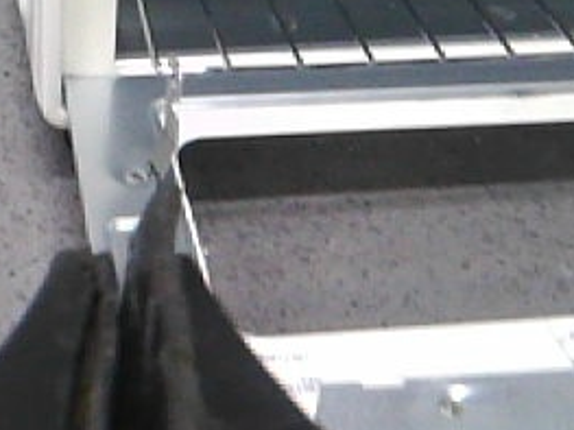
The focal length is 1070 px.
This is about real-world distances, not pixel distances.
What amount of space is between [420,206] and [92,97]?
4.97 inches

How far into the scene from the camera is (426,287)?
1.206ft

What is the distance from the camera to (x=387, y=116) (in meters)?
0.378

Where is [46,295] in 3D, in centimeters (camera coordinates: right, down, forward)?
(-2.4, 0.8, 10.8)

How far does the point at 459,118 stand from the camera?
0.386m

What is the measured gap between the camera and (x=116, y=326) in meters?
0.116

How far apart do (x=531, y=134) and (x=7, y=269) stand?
0.718ft

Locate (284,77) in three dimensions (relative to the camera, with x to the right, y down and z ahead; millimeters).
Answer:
(0, -49, 381)

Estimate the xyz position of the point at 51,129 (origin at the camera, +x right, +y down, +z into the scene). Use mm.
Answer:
(-91, -32, 409)

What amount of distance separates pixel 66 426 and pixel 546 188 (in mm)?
357

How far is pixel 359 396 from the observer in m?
0.280

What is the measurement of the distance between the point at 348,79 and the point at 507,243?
0.078 m

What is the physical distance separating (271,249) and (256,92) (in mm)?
54

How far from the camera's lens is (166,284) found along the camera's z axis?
4.34 inches

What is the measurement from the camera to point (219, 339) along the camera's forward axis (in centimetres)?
10.0

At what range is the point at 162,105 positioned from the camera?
36.0 centimetres

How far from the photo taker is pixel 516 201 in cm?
40.9

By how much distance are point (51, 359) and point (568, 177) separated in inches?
14.03
